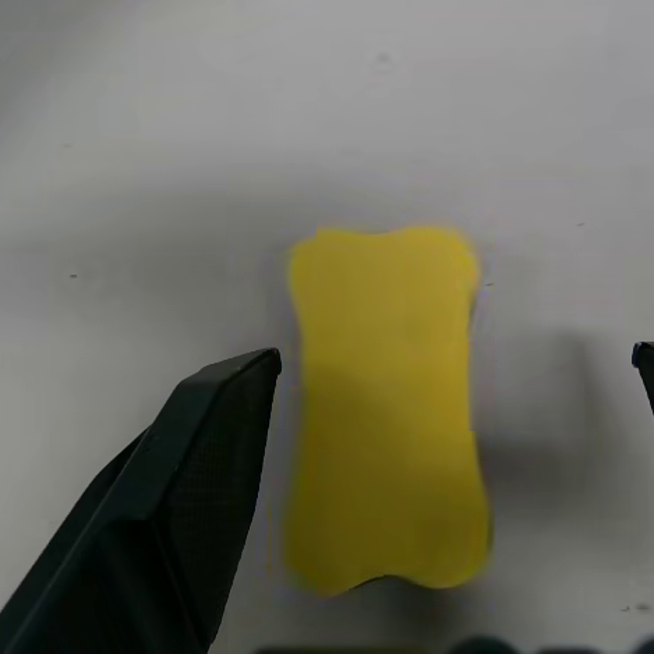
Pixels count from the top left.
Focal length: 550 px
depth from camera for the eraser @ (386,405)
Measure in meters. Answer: 0.098 m
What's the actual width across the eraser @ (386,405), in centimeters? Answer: 3.0 cm
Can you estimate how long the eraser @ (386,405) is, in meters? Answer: 0.063 m
